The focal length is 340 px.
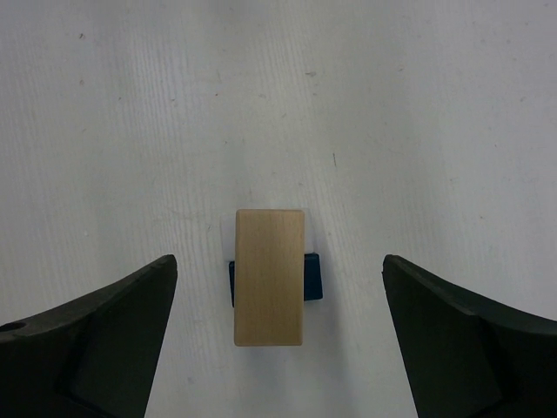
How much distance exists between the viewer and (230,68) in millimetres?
234

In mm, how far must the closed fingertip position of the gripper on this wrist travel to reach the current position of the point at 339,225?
95

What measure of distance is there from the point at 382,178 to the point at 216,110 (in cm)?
12.3

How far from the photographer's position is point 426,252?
0.780 ft

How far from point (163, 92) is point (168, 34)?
41 millimetres

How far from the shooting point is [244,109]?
234 millimetres

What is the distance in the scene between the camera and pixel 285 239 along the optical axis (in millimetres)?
143

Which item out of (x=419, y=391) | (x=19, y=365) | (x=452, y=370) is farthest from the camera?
(x=419, y=391)

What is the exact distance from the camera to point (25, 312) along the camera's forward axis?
222mm

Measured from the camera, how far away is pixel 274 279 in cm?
14.2

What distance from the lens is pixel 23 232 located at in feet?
0.732

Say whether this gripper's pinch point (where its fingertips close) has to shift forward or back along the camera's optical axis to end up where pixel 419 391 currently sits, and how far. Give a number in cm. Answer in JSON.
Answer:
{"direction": "back", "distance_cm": 3.7}

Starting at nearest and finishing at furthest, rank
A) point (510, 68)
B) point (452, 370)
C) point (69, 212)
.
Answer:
point (452, 370), point (69, 212), point (510, 68)

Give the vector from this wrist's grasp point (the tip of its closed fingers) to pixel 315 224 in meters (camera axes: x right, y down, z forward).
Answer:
(0.022, -0.011, 0.085)

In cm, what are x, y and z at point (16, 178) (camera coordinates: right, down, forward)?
(-17.8, -2.4, 22.4)

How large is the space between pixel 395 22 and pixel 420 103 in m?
0.061

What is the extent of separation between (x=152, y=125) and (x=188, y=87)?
0.117 ft

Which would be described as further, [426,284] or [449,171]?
[449,171]

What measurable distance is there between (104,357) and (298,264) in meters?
0.078

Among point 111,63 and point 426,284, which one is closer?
point 426,284

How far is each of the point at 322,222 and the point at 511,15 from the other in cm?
20.6

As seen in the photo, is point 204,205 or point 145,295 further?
point 204,205

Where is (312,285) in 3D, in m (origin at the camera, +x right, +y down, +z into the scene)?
(0.018, 0.045, 0.220)

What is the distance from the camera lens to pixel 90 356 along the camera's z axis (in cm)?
8.2

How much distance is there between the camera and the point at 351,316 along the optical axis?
23.4 centimetres

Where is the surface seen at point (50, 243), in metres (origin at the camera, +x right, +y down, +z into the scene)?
(-0.156, 0.019, 0.224)

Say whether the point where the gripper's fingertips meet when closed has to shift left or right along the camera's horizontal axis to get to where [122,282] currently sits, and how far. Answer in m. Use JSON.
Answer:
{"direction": "left", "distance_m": 0.051}
